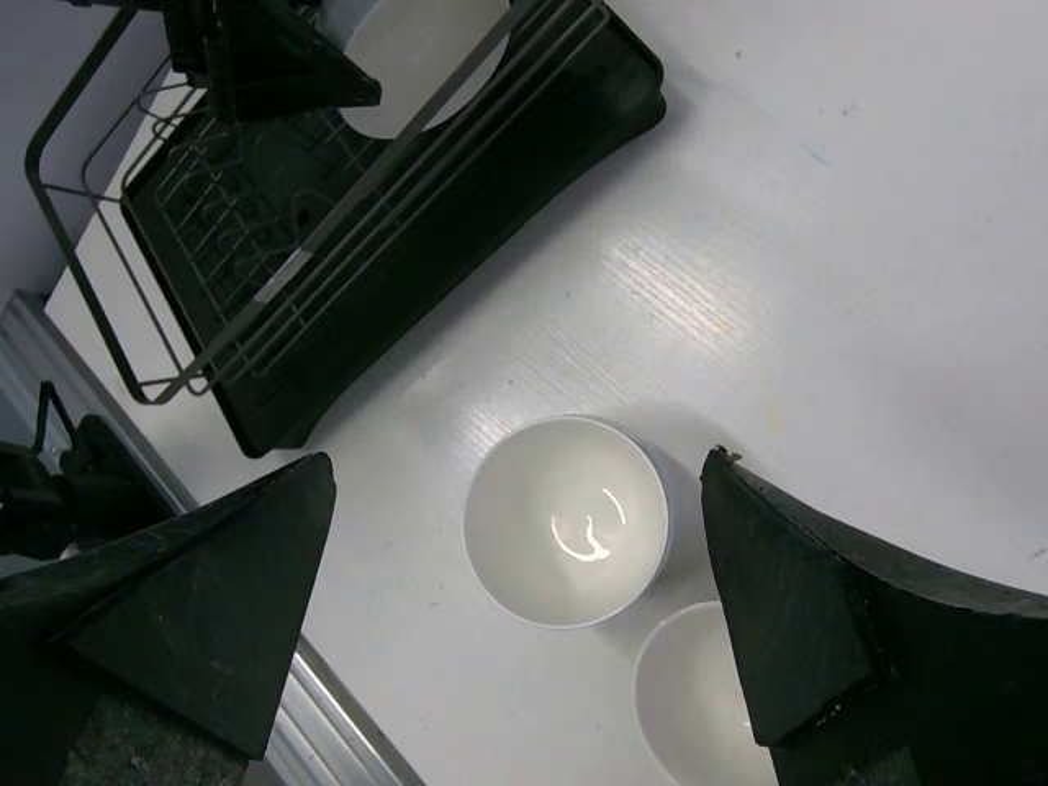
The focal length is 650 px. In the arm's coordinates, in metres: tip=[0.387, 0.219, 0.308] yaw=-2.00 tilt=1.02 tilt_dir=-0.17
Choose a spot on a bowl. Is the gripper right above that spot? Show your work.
Bowl: at (565, 506)
Going straight down, the gripper lands at: (706, 457)
Gap right in the image ≈ -0.095 m
Gap up in the image ≈ -0.035 m
Image right, in the arm's axes = (cos(yaw), sin(yaw)) = (cos(-2.00), sin(-2.00)) = (-0.416, -0.909)
Image up, in the arm's axes = (-sin(yaw), cos(yaw)) = (0.909, -0.416)
Move = gap right * image right + gap up * image up = -0.095 * (-0.416, -0.909) + (-0.035) * (0.909, -0.416) = (0.008, 0.101) m
Goal = tip + move = (0.387, 0.219) + (0.008, 0.101) = (0.395, 0.320) m
Distance to move = sqrt(0.008^2 + 0.101^2) = 0.101 m
Lined up (within 0.02 m)? 0.101 >= 0.02, so no
